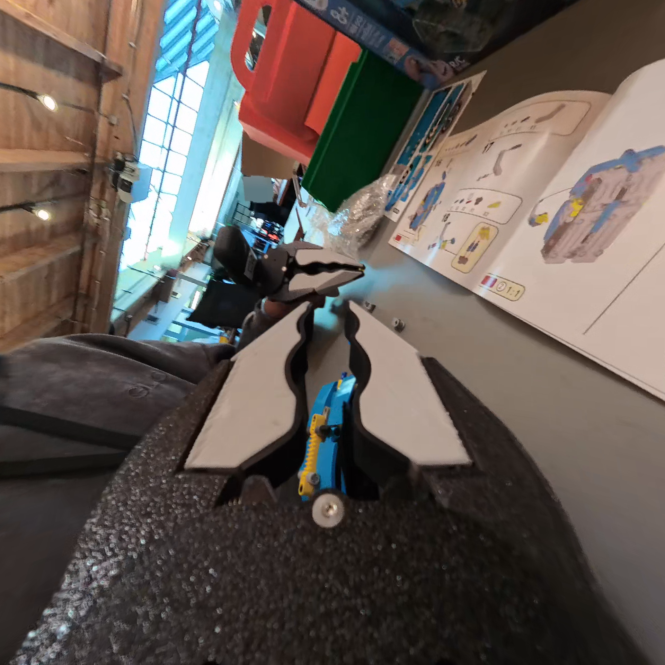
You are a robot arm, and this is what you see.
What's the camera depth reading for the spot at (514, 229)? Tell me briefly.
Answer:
Its depth is about 0.184 meters.
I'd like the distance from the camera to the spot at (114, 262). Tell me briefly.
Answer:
It's about 4.614 meters away.
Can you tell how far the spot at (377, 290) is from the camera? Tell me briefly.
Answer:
Its depth is about 0.346 meters.
